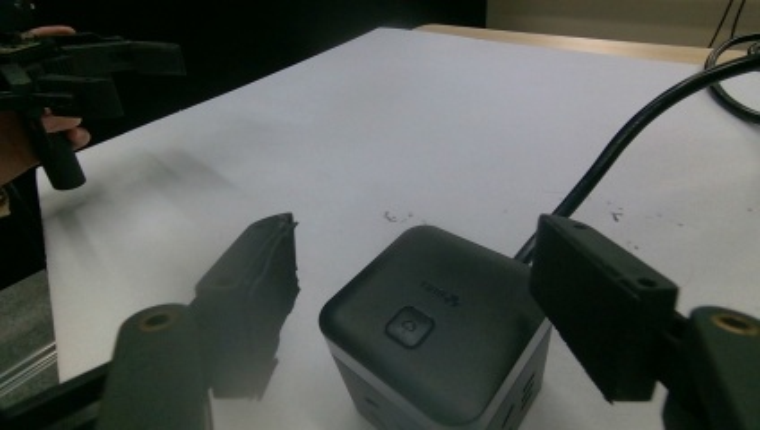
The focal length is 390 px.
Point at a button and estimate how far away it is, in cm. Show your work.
Position in the image: (409, 323)
Opposite edges: (395, 317), (423, 336)
Span in the image = sqrt((423 - 395)^2 + (336 - 317)^2) = 34 px
Physical span: about 1.0 cm
Distance = focal length * physical span / span in the image = 390 * 1.0 / 34 = 11.5 cm
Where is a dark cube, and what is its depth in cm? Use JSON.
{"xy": [440, 326], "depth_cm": 11.4}
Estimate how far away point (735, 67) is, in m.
0.158
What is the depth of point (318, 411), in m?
0.161
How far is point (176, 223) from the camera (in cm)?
28.7
